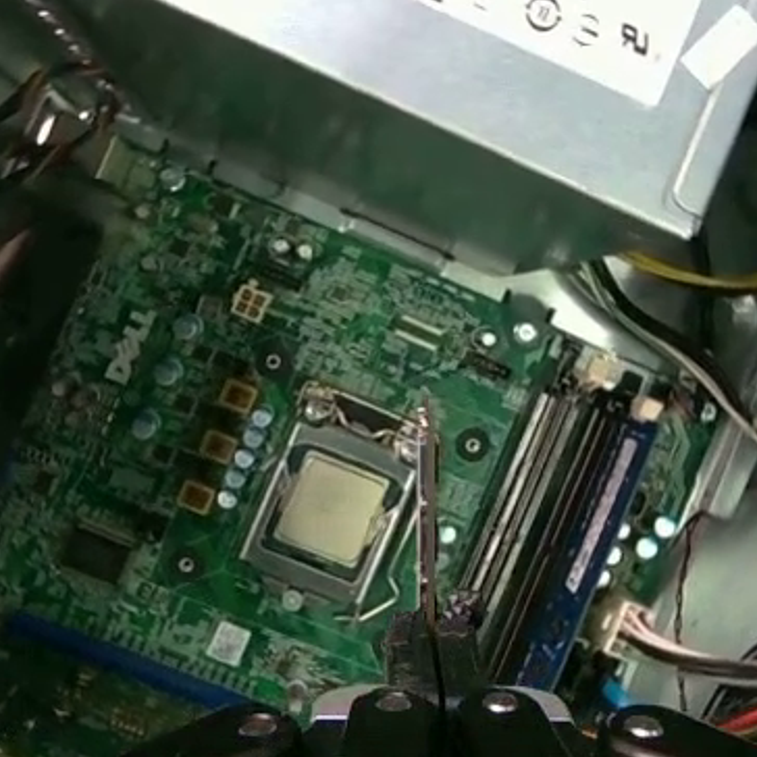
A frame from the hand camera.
1. If you listed the objects in the order a Hebrew reader scans a line, which comes first, the processor socket or the black fan?
Options: the black fan | the processor socket
the processor socket
2. If I drag the processor socket straight away from the black fan, which way does it move in the image, left or right?
Options: right | left
right
